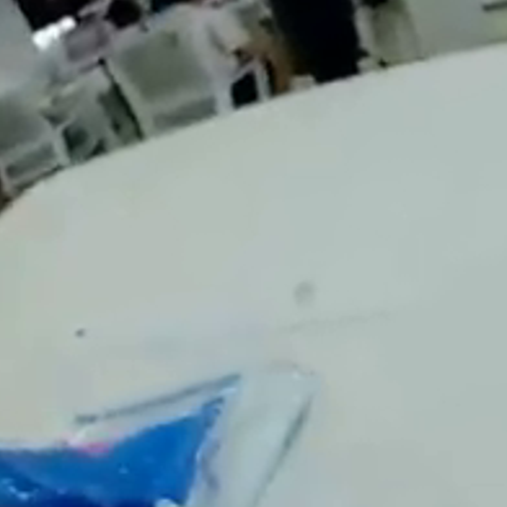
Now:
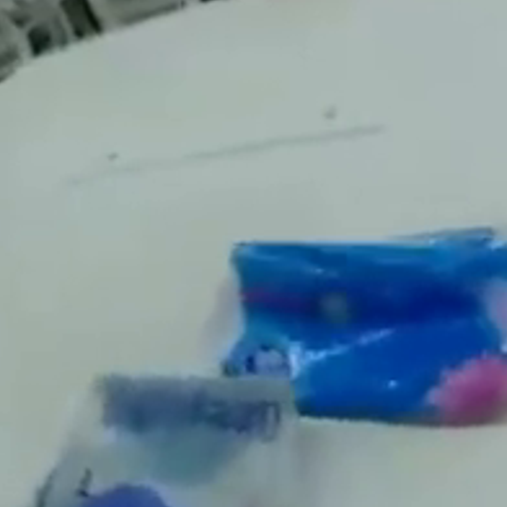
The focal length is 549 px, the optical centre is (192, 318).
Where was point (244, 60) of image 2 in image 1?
[233, 204]
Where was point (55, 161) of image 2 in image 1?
[31, 325]
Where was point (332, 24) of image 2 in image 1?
[332, 152]
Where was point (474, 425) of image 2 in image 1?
out of view
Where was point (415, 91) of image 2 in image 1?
[405, 256]
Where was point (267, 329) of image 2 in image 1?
out of view
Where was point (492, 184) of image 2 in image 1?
[473, 411]
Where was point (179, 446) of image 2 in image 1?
out of view
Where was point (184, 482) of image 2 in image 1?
out of view
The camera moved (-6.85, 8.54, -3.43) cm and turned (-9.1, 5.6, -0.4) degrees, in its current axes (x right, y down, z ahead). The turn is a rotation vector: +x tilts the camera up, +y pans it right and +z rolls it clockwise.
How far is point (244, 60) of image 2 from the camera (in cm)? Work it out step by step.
In image 1: (233, 204)
Lens distortion: too large to triangulate
Depth by eye ~ 56.8 cm
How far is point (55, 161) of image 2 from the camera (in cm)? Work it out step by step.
In image 1: (31, 325)
Lens distortion: too large to triangulate
Depth by eye ~ 53.8 cm
